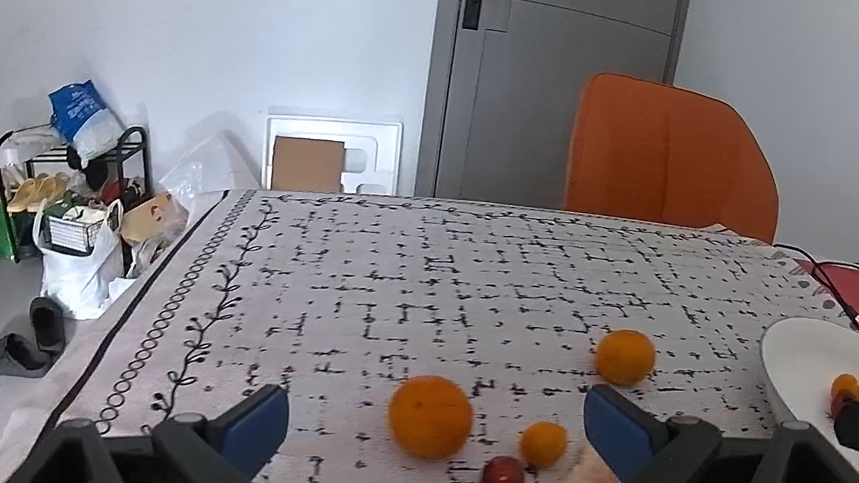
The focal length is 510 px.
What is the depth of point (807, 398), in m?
0.300
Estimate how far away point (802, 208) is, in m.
1.036
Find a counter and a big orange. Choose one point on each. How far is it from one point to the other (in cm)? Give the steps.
Counter: pixel (374, 278), depth ≈ 38.9 cm
Big orange: pixel (431, 416), depth ≈ 23.5 cm
Difference in the image plane ≈ 7.7 cm
Depth difference = 38.9 - 23.5 = 15.4 cm
Straight-line distance = sqrt(difference in the image plane^2 + depth difference^2) = sqrt(7.7^2 + 15.4^2) = 17.2 cm
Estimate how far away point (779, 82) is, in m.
1.098
